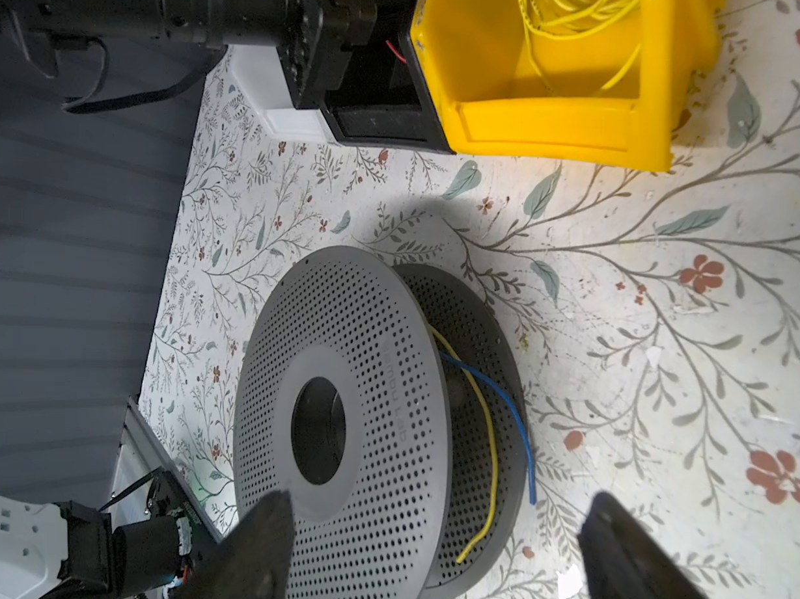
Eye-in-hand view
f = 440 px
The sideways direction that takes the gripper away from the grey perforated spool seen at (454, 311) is left.
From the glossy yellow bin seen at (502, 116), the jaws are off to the left as seen in the photo.
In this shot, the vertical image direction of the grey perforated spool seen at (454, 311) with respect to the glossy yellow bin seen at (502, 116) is down.
